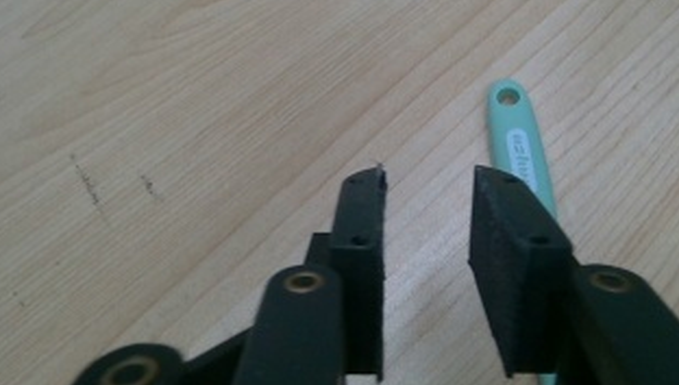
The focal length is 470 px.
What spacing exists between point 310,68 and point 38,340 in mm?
147

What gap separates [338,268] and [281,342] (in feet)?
0.063

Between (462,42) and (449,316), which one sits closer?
(449,316)

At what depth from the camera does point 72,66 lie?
23.2cm

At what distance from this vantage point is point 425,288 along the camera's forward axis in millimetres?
157

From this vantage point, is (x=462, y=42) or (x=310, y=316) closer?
(x=310, y=316)

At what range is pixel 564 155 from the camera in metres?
0.161

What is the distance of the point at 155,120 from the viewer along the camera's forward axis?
20.9 cm

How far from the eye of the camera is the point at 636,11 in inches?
6.80

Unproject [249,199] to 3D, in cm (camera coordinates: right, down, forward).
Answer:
(-3.4, 0.2, 18.5)

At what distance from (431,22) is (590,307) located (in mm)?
156

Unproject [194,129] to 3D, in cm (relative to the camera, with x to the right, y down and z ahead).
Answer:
(-6.0, -2.6, 20.3)

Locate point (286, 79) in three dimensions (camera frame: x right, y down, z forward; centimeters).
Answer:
(-2.2, -4.8, 20.1)

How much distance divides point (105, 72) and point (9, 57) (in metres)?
0.059

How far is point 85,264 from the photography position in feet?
0.631

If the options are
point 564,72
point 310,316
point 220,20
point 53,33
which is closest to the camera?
point 310,316

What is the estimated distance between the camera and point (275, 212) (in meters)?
0.180

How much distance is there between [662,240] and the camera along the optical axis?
14.4 cm

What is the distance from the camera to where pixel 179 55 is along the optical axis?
219 millimetres

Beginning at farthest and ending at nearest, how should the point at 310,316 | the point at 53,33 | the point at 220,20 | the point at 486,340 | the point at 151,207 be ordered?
the point at 53,33
the point at 220,20
the point at 151,207
the point at 486,340
the point at 310,316

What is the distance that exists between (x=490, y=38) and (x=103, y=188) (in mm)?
170

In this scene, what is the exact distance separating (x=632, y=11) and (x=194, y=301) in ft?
0.654

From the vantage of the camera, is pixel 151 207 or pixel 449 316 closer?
pixel 449 316
